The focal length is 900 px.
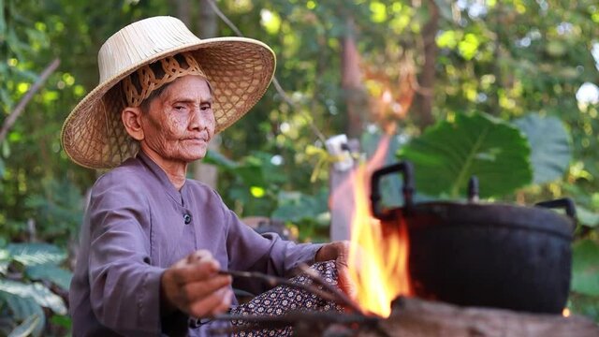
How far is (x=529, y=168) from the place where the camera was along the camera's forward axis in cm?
657

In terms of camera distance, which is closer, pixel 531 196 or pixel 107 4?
pixel 107 4

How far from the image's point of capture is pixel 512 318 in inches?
73.3

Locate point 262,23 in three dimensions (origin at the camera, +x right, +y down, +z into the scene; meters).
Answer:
(-0.41, -1.59, 9.82)

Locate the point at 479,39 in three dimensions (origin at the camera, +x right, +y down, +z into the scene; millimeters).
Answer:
(2365, -1690, 11758)

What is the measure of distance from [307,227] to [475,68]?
596 centimetres

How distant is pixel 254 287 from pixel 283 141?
8.09 meters

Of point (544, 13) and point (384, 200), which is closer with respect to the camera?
point (384, 200)

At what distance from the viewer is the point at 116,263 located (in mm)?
2221

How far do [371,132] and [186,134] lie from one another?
5.56 meters

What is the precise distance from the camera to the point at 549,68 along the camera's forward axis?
10.4 meters

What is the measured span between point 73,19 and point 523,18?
5511 mm

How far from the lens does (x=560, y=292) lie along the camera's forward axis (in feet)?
6.64

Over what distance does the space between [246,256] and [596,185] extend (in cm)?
887

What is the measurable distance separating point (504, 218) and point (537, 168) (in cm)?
595

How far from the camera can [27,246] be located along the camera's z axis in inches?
218

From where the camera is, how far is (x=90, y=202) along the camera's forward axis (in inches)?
103

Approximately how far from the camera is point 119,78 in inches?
111

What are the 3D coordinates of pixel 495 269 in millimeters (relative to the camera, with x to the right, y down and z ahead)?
(427, 219, 1948)

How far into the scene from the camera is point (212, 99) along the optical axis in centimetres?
326

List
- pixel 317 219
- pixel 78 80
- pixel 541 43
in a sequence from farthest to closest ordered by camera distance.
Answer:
pixel 541 43
pixel 78 80
pixel 317 219

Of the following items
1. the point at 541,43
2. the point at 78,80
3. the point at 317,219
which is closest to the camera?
the point at 317,219

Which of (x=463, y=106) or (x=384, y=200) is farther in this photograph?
(x=463, y=106)
